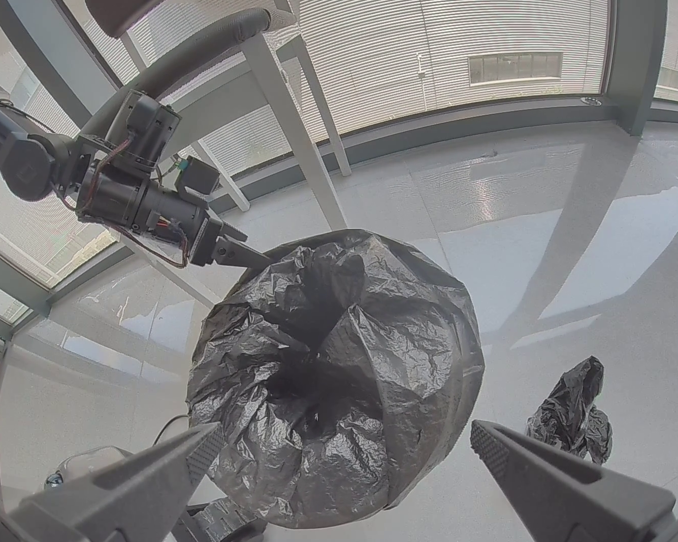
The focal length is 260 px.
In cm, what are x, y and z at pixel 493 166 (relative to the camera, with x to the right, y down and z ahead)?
(38.8, -27.0, 58.6)

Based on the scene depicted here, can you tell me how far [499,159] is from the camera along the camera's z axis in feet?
1.954

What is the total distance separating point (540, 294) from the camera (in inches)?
15.02

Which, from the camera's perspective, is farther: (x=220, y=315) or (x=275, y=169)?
(x=275, y=169)

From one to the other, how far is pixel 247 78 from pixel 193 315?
0.566 metres

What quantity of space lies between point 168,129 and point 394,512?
524 mm

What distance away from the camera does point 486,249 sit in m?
0.464

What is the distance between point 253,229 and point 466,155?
62.3cm

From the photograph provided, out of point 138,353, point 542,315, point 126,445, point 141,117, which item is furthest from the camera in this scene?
point 138,353

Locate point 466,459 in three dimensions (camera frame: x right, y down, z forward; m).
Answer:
(0.179, 0.258, 0.288)

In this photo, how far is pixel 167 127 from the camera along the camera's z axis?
19.7 cm

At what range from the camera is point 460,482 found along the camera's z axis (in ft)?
0.888

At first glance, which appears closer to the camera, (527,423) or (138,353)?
(527,423)

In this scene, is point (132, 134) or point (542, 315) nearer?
point (132, 134)

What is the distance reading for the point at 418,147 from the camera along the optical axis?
0.710 meters

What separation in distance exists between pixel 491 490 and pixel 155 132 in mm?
559

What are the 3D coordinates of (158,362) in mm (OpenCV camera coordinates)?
(-466, 224, 568)

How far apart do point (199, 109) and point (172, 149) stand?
6.5 centimetres

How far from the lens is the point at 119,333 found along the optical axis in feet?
2.259

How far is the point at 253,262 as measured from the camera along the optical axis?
253mm

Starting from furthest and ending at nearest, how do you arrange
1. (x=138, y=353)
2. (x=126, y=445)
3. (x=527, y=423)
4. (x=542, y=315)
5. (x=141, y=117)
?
(x=138, y=353) > (x=126, y=445) > (x=542, y=315) > (x=527, y=423) > (x=141, y=117)

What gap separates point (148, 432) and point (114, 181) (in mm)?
580

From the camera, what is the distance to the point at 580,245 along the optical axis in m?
0.399
